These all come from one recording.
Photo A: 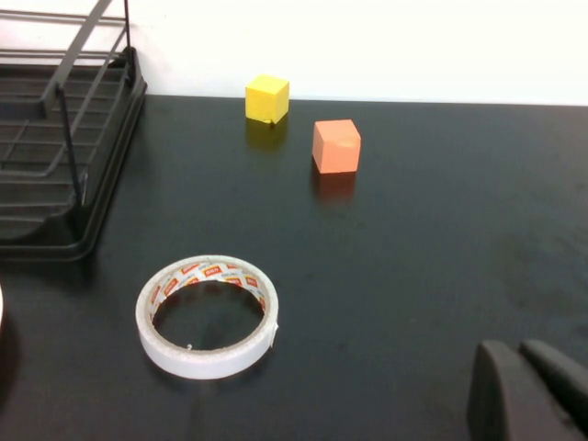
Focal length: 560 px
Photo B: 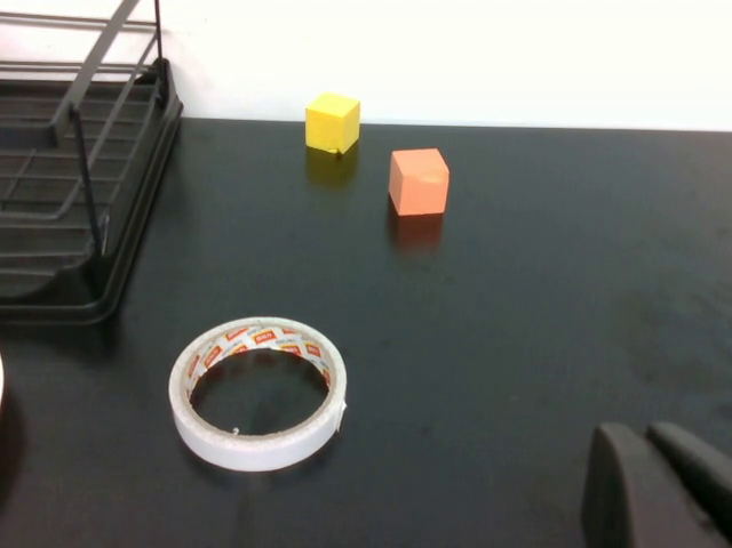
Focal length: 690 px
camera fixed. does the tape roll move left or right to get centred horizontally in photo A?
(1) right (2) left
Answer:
(1) right
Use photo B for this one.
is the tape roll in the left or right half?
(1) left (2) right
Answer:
(1) left
